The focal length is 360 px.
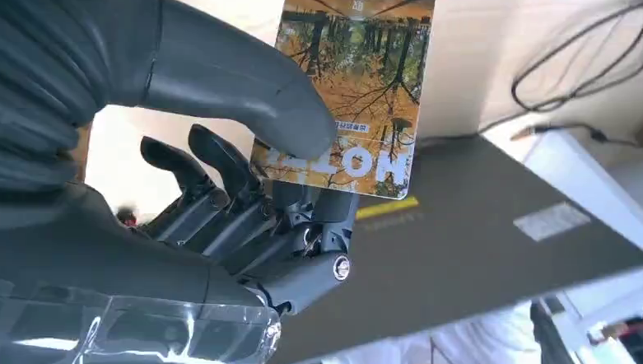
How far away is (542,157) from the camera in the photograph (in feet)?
1.793

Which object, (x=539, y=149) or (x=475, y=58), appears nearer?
(x=475, y=58)

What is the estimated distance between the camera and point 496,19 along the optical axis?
34.8 cm

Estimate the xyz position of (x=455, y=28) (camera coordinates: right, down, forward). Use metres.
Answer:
(0.129, -0.148, 0.345)

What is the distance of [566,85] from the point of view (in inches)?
18.01

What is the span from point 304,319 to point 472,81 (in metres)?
0.320

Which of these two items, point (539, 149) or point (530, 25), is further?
point (539, 149)

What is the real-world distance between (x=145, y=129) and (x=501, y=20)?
0.365m

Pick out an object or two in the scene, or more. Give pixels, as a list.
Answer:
- card (347,97)

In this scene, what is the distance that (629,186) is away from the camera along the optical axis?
726 mm

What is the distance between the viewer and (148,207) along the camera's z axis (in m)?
0.444

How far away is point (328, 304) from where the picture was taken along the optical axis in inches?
11.31

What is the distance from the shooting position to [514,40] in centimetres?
37.6

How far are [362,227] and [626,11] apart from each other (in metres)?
0.361

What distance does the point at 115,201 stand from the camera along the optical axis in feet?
1.378

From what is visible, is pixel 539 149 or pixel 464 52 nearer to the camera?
pixel 464 52

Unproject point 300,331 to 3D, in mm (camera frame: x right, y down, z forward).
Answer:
(-16, 114, 269)

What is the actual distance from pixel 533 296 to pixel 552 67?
0.969 feet
